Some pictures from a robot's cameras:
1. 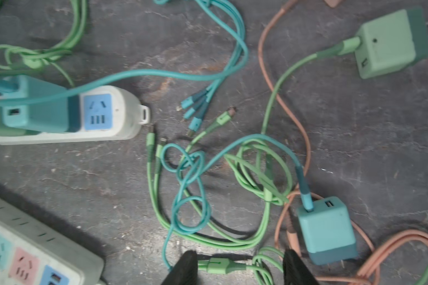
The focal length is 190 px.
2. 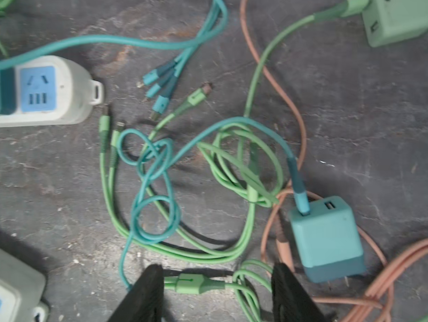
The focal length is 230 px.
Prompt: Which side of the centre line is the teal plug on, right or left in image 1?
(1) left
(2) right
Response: 2

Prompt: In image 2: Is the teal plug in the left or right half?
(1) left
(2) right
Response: 2

